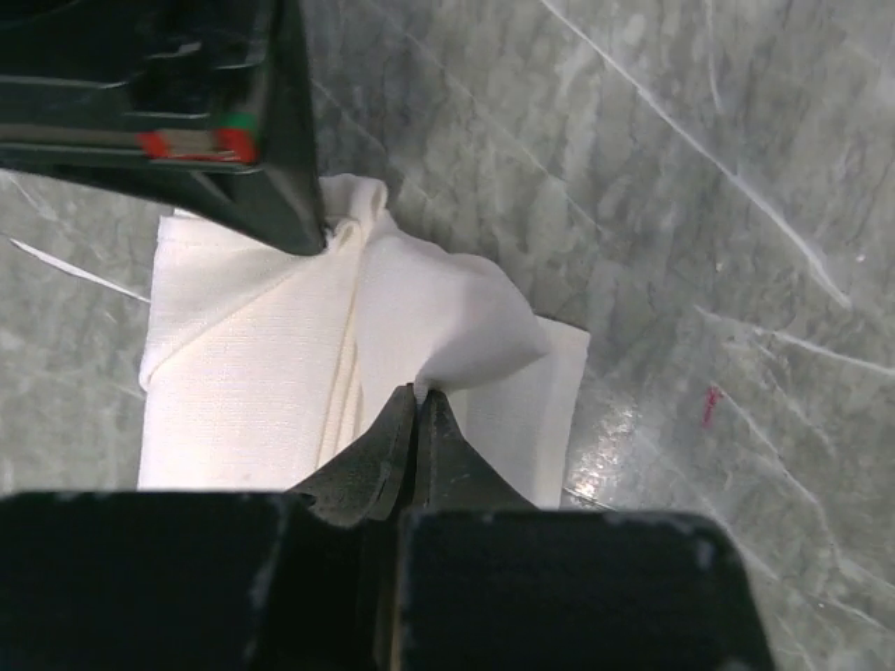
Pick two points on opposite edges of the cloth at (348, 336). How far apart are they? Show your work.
True span ≈ 15.5 cm
Opposite edges: (149, 328), (586, 346)
Span in the image = √((586 − 149)² + (346 − 328)²) = 437 px
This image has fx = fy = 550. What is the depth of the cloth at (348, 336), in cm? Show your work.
Distance from the camera = focal length × true span / span in the image = 550 × 15.5 / 437 = 19.5 cm
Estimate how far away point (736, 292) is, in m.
0.18
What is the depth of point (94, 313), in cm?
21.0
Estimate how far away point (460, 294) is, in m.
0.17
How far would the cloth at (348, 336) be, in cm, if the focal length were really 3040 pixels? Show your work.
Distance from the camera = focal length × true span / span in the image = 3040 × 15.5 / 437 = 107.8 cm
